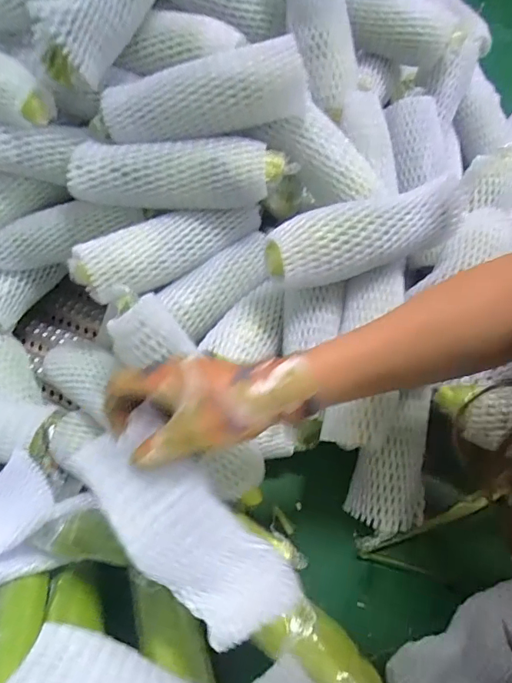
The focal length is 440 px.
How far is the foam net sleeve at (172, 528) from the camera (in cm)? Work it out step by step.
Opposite edges: (98, 437), (263, 625)
True size ~ 18.3 cm
Size in pixels = sqrt((263 - 98)**2 + (625 - 437)**2) = 250 px
Depth = focal length * true size / size in pixels = 440 * 18.3 / 250 = 32.2 cm
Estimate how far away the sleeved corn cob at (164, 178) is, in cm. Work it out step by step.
Opposite edges: (66, 179), (288, 172)
True size ~ 24.1 cm
Size in pixels = sqrt((288 - 66)**2 + (179 - 172)**2) = 222 px
Depth = focal length * true size / size in pixels = 440 * 24.1 / 222 = 47.8 cm
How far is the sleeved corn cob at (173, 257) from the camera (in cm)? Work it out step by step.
Opposite edges: (72, 280), (260, 213)
True size ~ 22.0 cm
Size in pixels = sqrt((260 - 72)**2 + (280 - 213)**2) = 200 px
Depth = focal length * true size / size in pixels = 440 * 22.0 / 200 = 48.4 cm
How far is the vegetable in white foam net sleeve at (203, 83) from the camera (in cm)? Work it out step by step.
Opposite edges: (104, 124), (305, 72)
True size ~ 21.3 cm
Size in pixels = sqrt((305 - 104)**2 + (124 - 72)**2) = 208 px
Depth = focal length * true size / size in pixels = 440 * 21.3 / 208 = 45.1 cm
